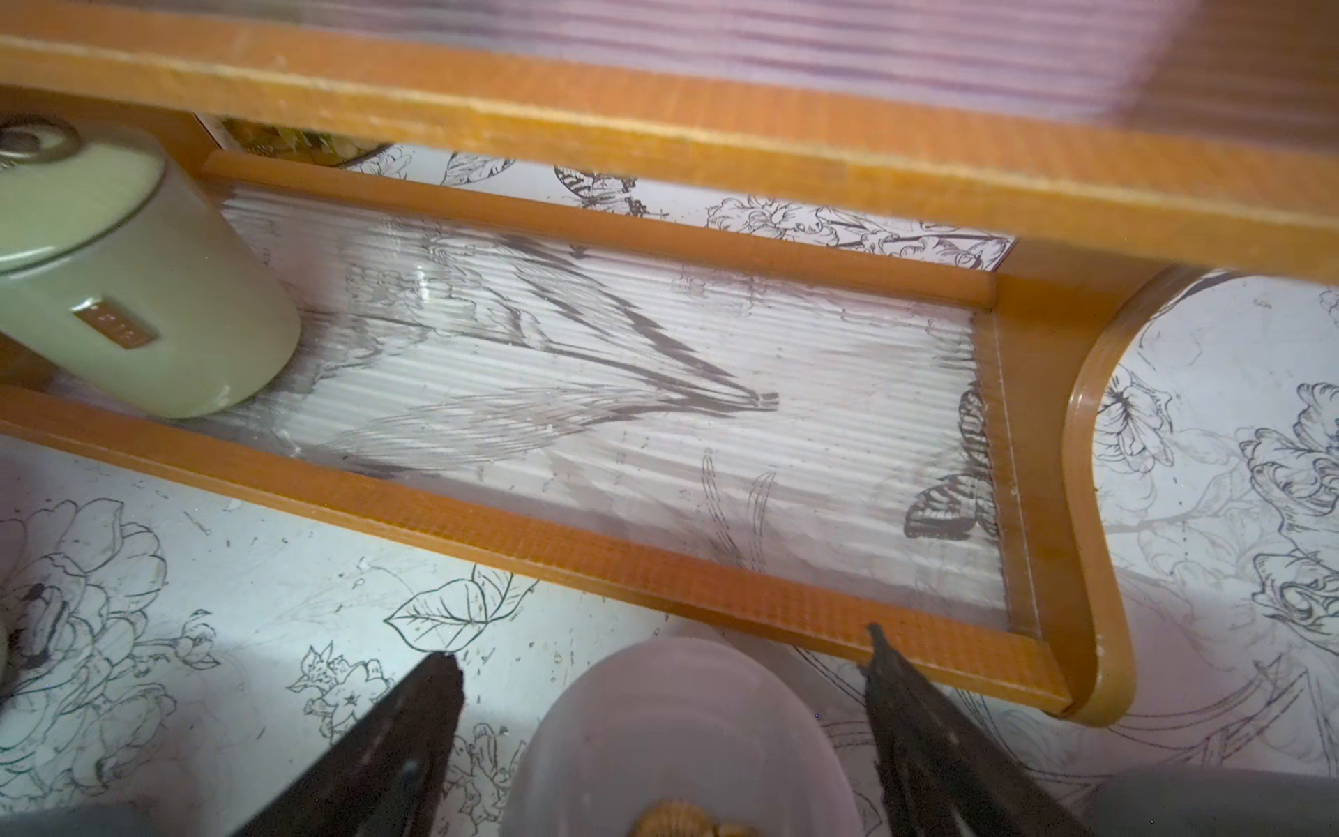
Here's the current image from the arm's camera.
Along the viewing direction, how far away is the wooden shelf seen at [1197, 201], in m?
0.066
